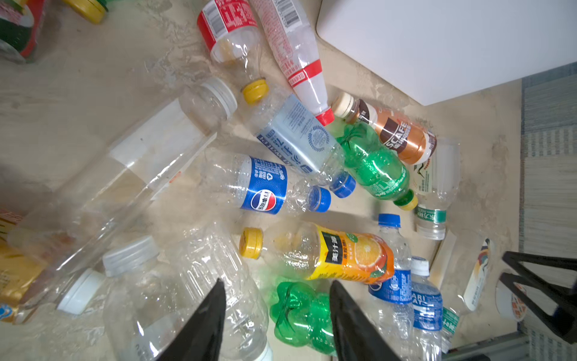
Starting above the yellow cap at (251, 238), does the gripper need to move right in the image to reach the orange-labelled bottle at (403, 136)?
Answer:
yes
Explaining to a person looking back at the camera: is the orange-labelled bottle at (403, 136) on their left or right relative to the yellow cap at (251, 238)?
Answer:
left
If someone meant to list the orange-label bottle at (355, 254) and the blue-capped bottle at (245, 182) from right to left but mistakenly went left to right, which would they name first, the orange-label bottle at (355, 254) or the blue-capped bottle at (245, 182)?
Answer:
the blue-capped bottle
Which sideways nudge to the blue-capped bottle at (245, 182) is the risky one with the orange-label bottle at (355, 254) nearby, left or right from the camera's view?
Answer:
right
